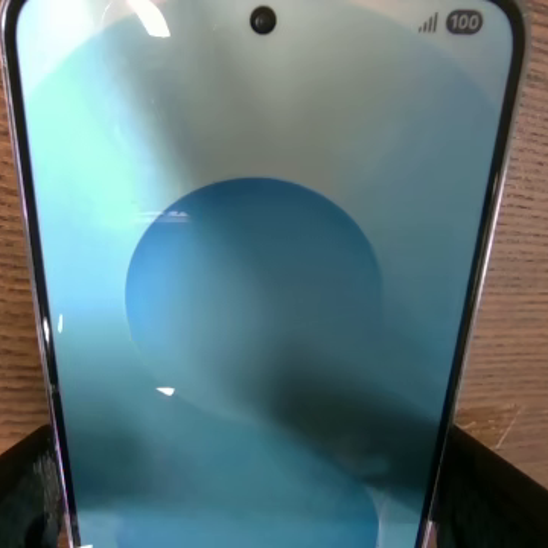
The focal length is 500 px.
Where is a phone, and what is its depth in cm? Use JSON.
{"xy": [262, 139], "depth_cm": 6.8}
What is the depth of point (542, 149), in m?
0.115
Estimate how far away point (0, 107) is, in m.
0.075
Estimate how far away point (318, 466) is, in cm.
8.7
